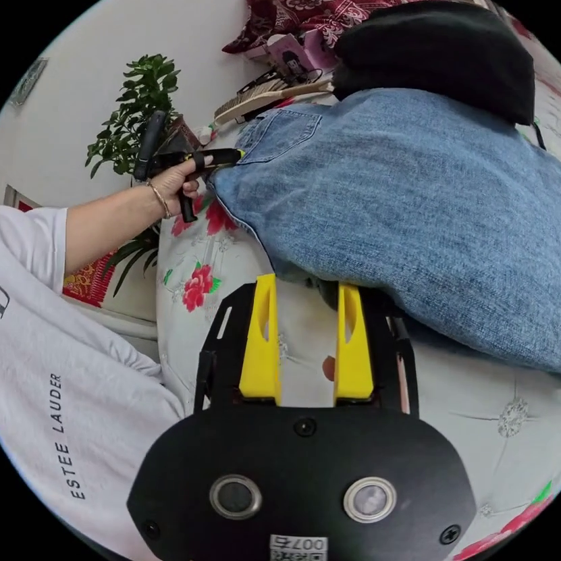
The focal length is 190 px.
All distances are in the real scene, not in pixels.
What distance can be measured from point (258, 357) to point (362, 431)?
46 mm

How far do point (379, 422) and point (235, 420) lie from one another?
0.138ft

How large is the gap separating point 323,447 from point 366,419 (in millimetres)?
15

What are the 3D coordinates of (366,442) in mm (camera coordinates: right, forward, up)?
(22, 37, -44)

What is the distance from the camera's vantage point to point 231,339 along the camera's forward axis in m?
0.08

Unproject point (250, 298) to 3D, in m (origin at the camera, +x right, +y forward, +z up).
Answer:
(-0.016, 0.099, -0.010)

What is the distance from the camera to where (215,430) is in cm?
4.4

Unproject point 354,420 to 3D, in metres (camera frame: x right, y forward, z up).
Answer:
(0.020, 0.043, -0.040)

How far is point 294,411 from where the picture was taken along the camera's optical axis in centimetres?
4.8

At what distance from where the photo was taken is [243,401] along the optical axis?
60 millimetres

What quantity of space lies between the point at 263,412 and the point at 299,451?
0.01 meters

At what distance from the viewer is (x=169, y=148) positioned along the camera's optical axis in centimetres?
45.6

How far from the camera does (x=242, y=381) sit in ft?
0.21

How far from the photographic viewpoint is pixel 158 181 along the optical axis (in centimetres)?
23.8

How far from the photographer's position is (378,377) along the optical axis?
0.191ft

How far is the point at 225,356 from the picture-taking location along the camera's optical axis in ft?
0.24

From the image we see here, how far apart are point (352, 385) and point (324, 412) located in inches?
0.68

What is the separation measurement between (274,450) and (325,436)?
1.4 cm
